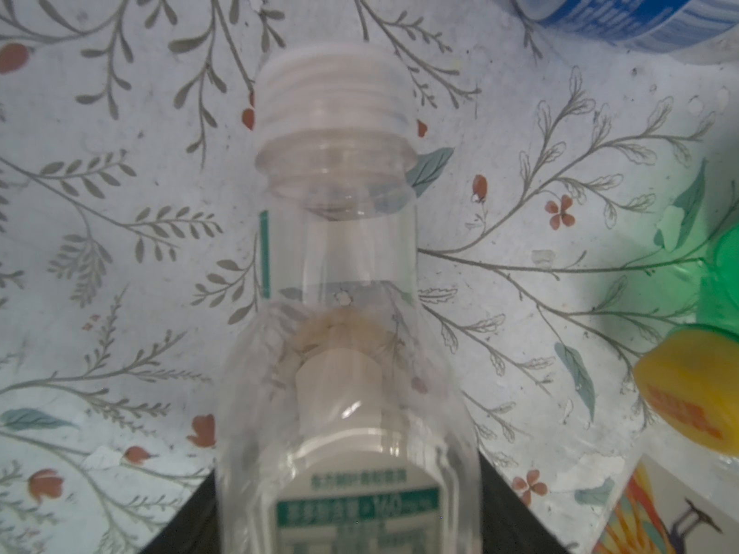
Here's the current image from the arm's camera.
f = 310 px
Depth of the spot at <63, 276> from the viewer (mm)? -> About 99 millimeters.
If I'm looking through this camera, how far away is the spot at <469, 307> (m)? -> Around 0.115 meters.
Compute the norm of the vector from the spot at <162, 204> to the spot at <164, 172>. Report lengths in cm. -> About 1.0 centimeters, straight-line.
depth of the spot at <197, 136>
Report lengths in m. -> About 0.099 meters.
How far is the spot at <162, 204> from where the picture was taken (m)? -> Depth: 0.100 meters.
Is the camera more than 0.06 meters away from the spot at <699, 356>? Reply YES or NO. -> YES
